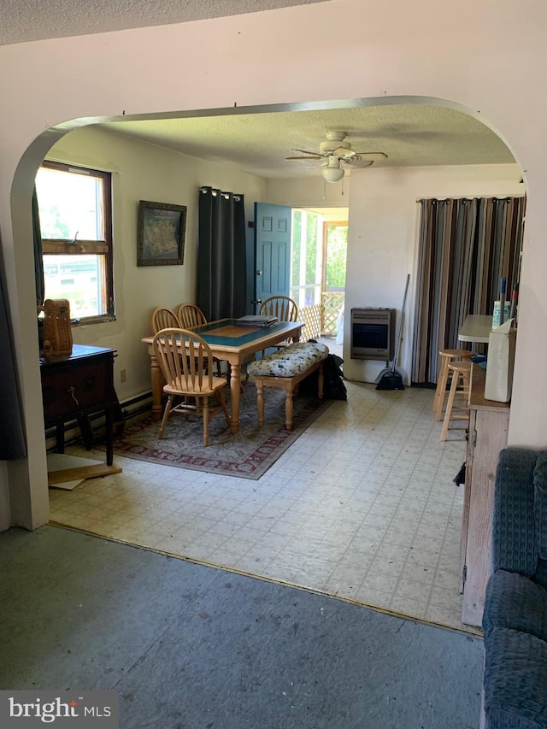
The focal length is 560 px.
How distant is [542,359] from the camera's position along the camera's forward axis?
71.7 inches

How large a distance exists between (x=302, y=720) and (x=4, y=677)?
984mm

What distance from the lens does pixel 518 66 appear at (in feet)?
5.55

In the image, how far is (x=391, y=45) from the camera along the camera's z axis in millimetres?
1798

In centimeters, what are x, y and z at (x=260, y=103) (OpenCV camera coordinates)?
(-5, -92, 198)

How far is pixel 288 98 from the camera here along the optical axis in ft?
6.36

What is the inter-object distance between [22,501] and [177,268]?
293 centimetres

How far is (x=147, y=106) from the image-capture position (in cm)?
216

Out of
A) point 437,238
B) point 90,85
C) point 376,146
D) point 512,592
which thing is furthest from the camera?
point 437,238

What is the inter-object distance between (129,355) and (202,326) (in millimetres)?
845

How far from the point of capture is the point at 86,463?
11.8ft

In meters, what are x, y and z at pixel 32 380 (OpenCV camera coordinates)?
(-1.15, 0.08, 2.66)

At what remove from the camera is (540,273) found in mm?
1768

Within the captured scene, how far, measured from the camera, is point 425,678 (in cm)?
186

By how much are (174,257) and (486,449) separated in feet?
12.3

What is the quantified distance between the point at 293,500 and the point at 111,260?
2.38 metres

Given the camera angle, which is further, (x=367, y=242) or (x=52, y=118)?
(x=367, y=242)

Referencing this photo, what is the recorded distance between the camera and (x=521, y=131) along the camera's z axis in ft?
5.64

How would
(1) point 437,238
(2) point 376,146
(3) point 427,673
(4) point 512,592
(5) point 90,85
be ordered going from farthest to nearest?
(1) point 437,238 > (2) point 376,146 > (5) point 90,85 > (3) point 427,673 > (4) point 512,592

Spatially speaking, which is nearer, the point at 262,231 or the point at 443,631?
the point at 443,631

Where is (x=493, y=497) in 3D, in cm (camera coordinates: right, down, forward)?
(71, 43, 180)

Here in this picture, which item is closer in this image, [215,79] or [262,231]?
[215,79]

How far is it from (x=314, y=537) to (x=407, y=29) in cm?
216
